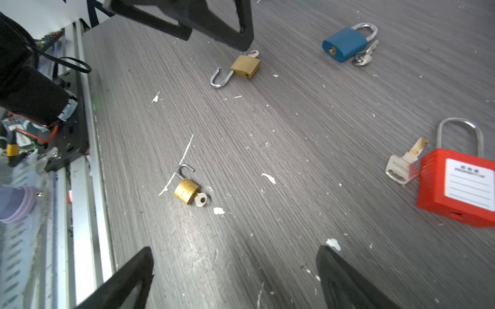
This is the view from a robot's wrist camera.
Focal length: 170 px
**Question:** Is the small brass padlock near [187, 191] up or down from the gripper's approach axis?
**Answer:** Down.

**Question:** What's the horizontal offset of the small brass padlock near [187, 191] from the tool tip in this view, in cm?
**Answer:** 5.0 cm left.

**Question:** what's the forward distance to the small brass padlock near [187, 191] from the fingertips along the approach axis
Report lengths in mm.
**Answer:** Approximately 85 mm.

